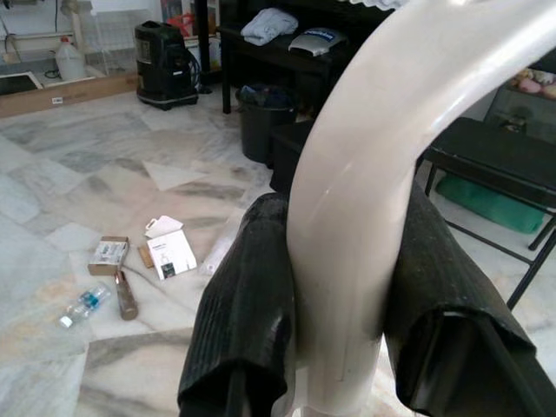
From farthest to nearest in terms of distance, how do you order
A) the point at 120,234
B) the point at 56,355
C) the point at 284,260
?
the point at 120,234, the point at 56,355, the point at 284,260

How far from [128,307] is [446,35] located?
97.7 centimetres

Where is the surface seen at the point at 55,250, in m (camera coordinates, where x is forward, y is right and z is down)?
(1.061, -0.687, 0.141)

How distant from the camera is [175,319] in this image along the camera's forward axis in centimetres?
91.2

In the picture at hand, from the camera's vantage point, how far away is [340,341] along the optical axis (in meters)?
0.073

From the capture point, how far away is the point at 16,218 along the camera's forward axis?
1.162 meters

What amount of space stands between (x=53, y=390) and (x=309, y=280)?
3.134ft

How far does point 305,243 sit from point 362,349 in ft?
0.106

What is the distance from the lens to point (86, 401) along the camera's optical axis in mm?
758

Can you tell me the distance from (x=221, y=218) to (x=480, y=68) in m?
1.189

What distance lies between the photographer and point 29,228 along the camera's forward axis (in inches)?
44.46

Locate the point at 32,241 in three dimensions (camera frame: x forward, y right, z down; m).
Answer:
(1.086, -0.774, 0.115)

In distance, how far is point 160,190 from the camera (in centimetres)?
133.5

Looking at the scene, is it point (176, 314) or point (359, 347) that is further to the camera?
point (176, 314)

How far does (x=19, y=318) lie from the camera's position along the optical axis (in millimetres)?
887

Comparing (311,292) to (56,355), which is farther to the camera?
(56,355)

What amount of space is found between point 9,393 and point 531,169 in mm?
1318

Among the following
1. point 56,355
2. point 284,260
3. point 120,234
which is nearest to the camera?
point 284,260

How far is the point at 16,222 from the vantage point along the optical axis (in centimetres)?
114.7

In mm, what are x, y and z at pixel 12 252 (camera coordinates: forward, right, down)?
(1047, -806, 145)

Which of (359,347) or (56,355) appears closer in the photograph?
(359,347)

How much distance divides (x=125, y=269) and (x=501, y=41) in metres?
1.096

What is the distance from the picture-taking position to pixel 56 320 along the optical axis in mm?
889
